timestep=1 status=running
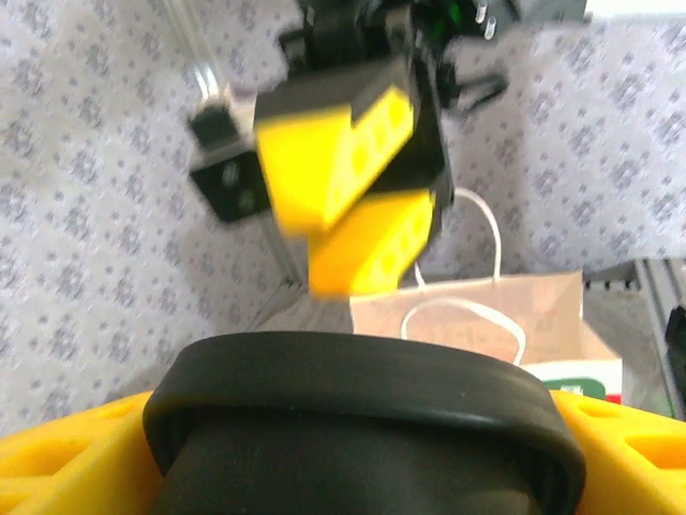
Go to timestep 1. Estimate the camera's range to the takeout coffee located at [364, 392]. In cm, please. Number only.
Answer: 5.7
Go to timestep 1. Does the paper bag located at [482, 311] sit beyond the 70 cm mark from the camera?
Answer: No
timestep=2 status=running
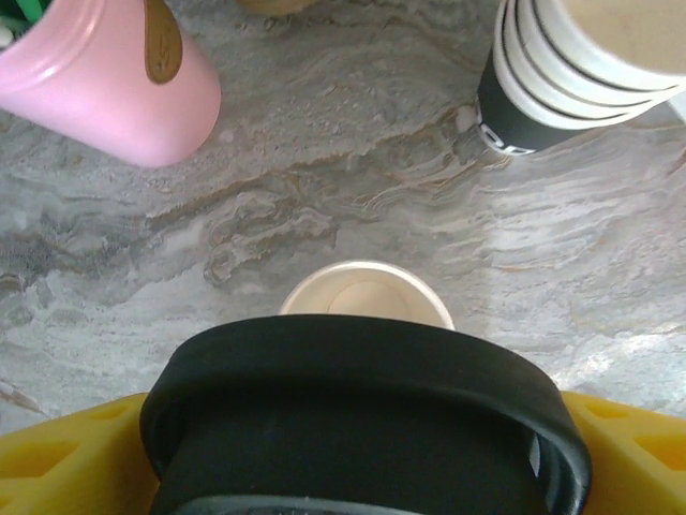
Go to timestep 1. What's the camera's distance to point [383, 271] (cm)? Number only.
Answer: 16.1
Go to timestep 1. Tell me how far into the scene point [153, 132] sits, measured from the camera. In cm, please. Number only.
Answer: 73.9
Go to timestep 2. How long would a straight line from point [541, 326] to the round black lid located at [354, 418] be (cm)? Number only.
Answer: 27.4
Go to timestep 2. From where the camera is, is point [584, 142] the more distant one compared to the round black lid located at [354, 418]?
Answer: Yes
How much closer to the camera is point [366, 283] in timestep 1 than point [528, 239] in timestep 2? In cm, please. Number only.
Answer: 14.5
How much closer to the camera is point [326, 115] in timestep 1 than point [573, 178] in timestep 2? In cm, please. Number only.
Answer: 16.6
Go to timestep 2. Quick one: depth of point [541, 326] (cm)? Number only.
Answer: 29.6
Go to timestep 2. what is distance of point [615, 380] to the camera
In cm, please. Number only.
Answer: 29.1
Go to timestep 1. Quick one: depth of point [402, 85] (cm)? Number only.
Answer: 14.5
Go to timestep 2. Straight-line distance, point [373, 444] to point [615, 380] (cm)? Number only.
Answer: 30.3
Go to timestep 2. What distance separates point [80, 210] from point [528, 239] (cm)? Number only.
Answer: 33.8
